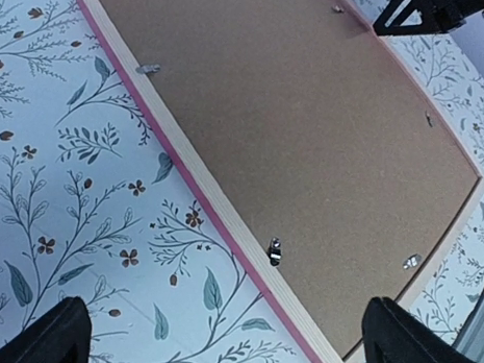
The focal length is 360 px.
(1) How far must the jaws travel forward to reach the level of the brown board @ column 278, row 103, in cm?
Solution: 24.5cm
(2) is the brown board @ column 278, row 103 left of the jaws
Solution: no
